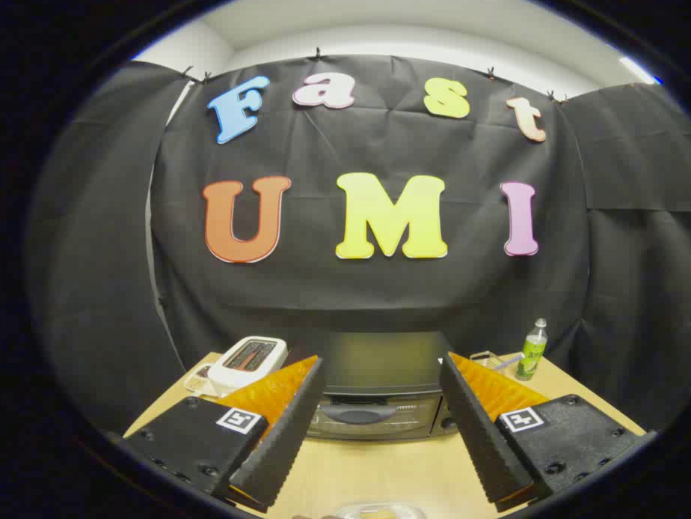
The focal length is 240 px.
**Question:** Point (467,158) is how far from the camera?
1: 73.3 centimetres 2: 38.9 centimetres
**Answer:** 1

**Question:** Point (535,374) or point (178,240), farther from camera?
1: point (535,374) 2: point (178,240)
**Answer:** 2

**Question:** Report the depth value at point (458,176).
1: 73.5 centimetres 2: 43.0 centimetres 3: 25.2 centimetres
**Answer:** 1

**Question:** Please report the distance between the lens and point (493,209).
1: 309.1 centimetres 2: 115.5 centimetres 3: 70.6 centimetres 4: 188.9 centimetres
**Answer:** 3

